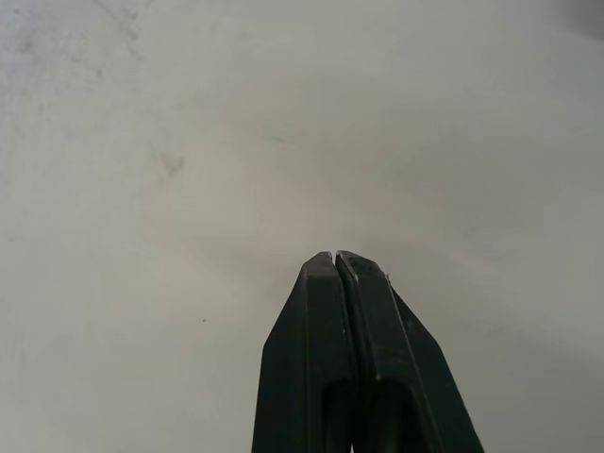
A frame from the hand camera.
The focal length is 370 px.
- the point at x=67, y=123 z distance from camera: 18 cm
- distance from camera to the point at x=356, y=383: 6 cm
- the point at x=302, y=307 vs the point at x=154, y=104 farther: The point at x=154, y=104
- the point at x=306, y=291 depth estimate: 7 cm
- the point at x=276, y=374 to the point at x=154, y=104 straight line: 15 cm
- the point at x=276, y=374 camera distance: 6 cm
